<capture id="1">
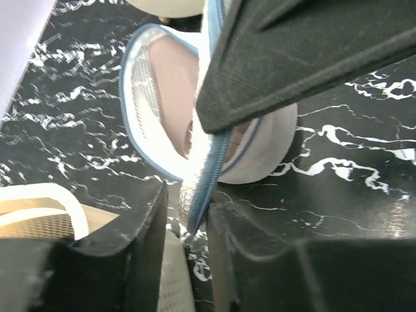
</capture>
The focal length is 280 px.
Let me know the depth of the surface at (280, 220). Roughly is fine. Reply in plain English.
Measured from the camera, the surface at (280, 220) is 0.32 m away.

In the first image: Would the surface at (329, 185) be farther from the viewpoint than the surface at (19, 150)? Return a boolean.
false

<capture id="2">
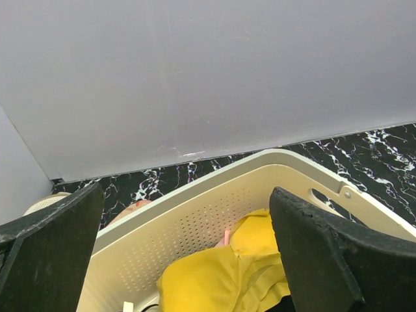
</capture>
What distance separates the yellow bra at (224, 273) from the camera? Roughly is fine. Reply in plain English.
The photo places the yellow bra at (224, 273) at a depth of 0.35 m.

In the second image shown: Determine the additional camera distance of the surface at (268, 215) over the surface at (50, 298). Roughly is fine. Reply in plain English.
Compared with the surface at (50, 298), the surface at (268, 215) is farther from the lens by 0.35 m.

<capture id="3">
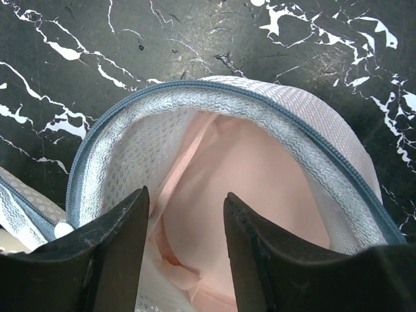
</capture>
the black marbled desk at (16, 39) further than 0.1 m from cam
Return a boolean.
true

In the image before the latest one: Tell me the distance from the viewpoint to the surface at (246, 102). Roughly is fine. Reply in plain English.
The surface at (246, 102) appears at a camera distance of 0.70 m.

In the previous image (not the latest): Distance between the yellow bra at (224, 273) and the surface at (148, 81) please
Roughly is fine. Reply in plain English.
The actual distance between the yellow bra at (224, 273) and the surface at (148, 81) is close to 0.45 m.

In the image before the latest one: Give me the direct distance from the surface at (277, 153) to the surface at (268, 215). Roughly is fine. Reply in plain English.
The direct distance between the surface at (277, 153) and the surface at (268, 215) works out to 0.10 m.

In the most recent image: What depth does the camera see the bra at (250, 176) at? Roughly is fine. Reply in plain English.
The depth of the bra at (250, 176) is 0.20 m.

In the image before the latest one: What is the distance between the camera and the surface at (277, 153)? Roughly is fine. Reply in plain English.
The photo places the surface at (277, 153) at a depth of 0.44 m.

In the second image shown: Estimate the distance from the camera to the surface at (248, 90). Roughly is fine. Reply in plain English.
The distance from the camera to the surface at (248, 90) is 0.68 m.

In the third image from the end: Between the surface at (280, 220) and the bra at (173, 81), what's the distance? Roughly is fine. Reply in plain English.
The distance from the surface at (280, 220) to the bra at (173, 81) is 0.19 m.

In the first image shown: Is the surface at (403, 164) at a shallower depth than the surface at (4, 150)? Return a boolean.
true

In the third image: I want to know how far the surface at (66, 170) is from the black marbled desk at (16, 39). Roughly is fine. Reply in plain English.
The actual distance between the surface at (66, 170) and the black marbled desk at (16, 39) is close to 0.11 m.

